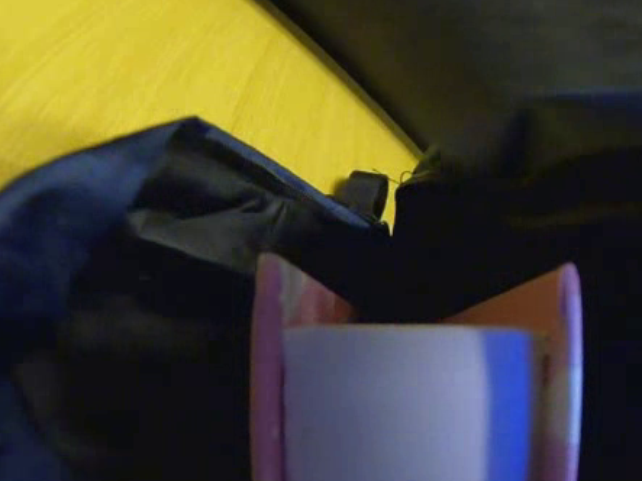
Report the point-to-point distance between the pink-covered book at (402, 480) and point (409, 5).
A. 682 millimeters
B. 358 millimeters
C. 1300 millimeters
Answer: B. 358 millimeters
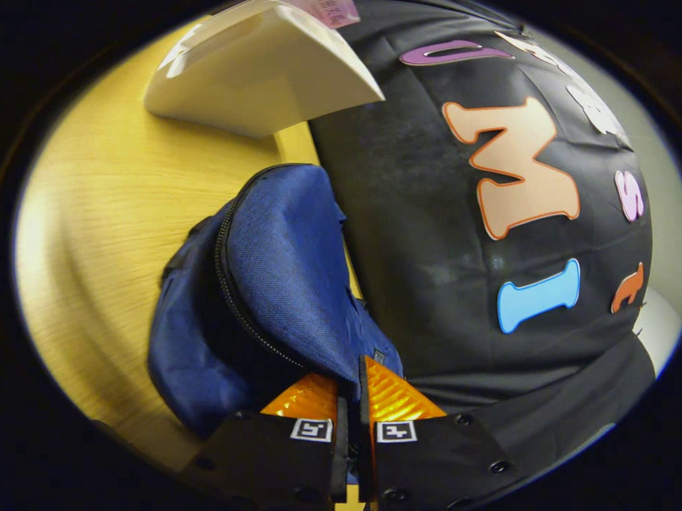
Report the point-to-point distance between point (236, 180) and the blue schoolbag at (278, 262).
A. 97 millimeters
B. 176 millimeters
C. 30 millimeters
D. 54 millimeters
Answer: B. 176 millimeters
